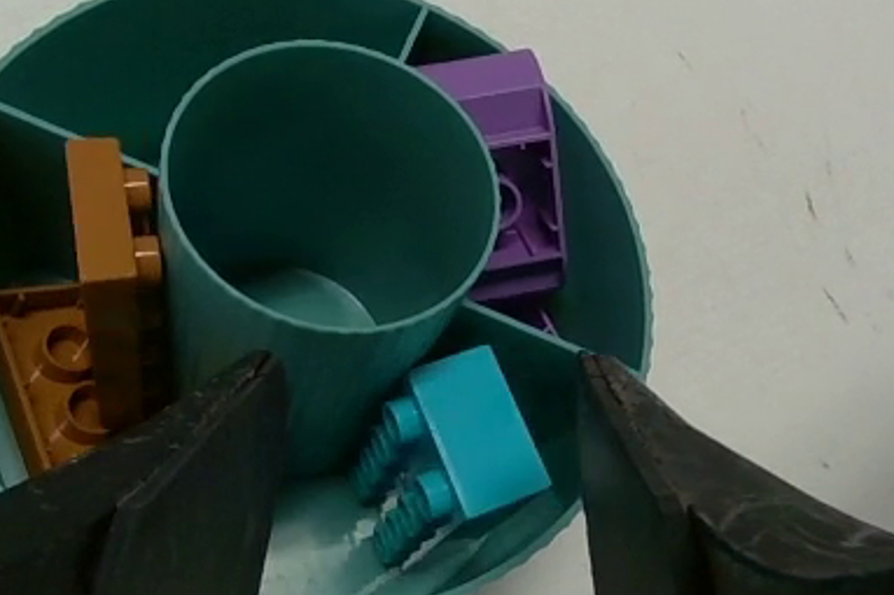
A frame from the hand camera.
Question: Picture this frame reflected across its horizontal center line. On which side of the orange lego at pixel x=117, y=248, left or right, does the purple lego at pixel x=503, y=92 land?
A) right
B) left
Answer: A) right

Question: If image x increased to the left instead, would the x of the purple lego at pixel x=503, y=92 minus the x of the orange lego at pixel x=117, y=248 be negative or positive?
A) positive
B) negative
Answer: B) negative

Question: After the wrist spins the camera 360 degrees about its viewing axis, where does the teal bowl at pixel x=108, y=73 appear, right or left?
A) left
B) right
Answer: A) left

